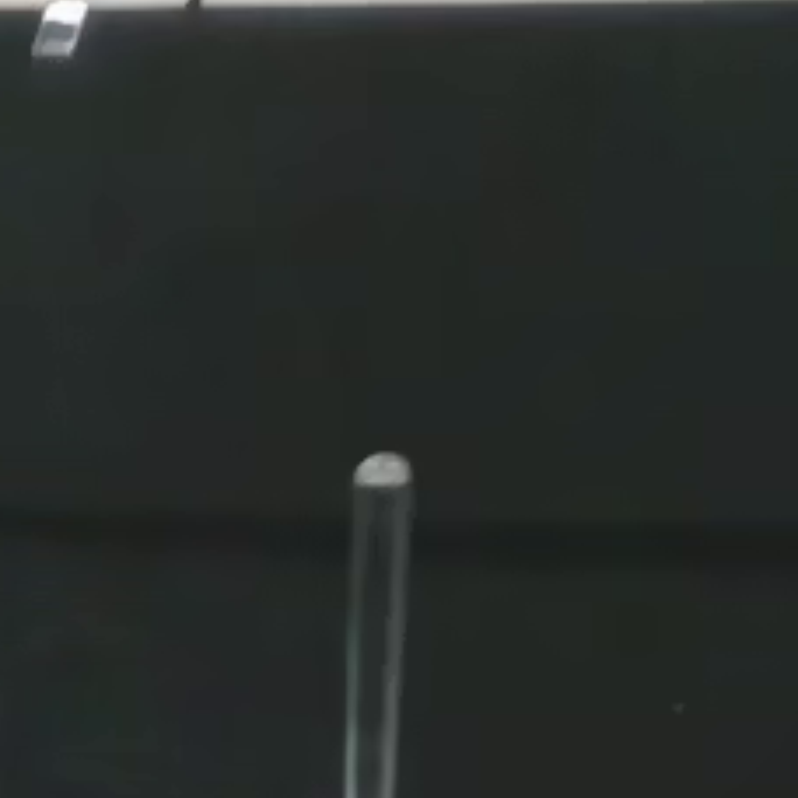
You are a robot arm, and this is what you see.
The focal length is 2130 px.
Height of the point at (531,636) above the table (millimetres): 0
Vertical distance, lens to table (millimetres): 448
